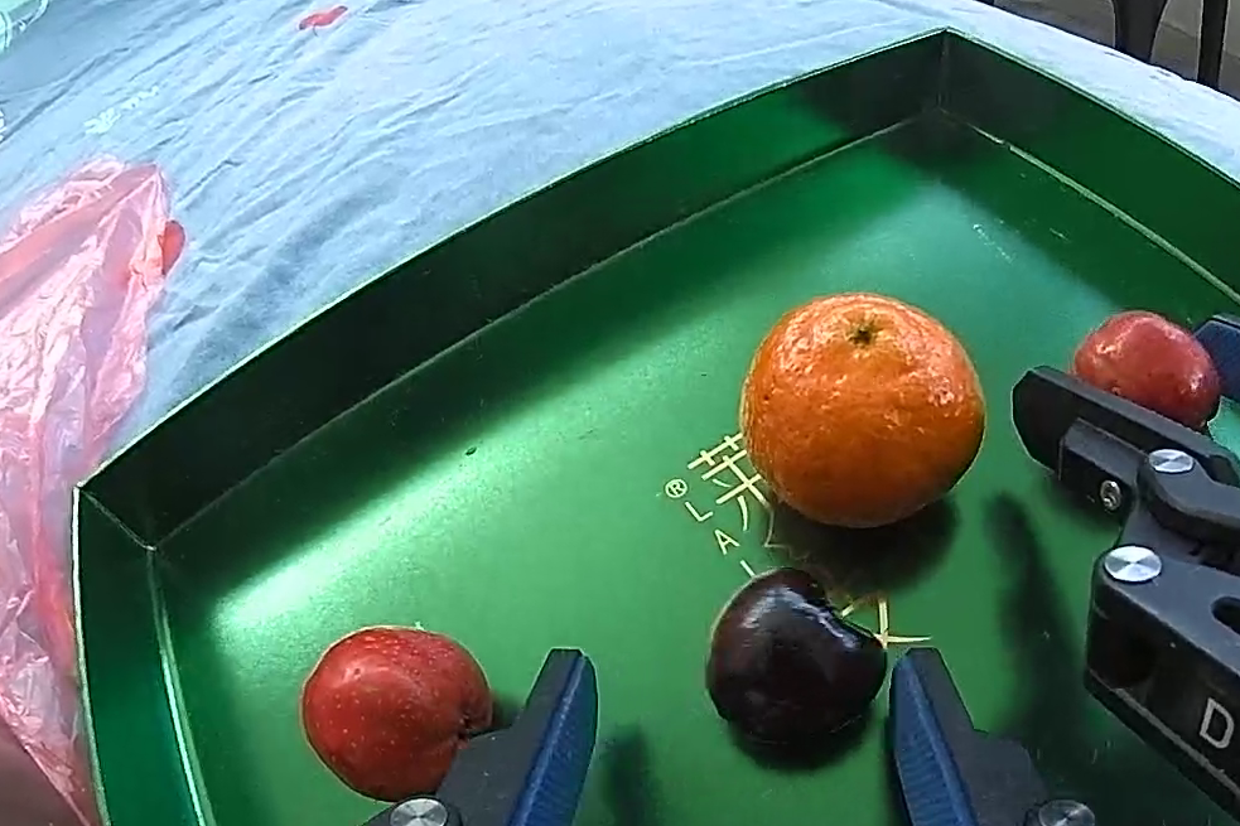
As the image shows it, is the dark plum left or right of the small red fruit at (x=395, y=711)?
right
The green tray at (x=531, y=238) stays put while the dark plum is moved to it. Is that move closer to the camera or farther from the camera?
farther
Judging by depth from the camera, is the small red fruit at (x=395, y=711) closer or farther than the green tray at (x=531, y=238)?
closer
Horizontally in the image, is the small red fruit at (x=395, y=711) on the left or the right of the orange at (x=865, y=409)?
left
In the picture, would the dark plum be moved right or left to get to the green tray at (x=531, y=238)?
left
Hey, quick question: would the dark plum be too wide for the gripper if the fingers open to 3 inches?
no
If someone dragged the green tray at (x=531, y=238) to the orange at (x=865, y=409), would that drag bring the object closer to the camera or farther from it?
closer
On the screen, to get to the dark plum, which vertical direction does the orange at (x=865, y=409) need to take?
down
